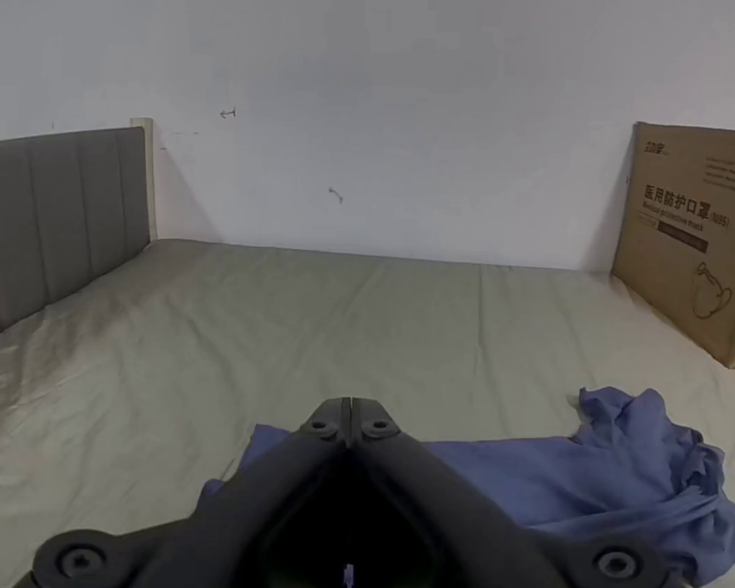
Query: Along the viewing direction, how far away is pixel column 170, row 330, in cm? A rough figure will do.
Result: 65 cm.
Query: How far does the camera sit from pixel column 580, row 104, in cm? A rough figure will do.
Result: 95 cm.
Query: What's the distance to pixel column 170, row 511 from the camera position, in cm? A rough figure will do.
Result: 34 cm.
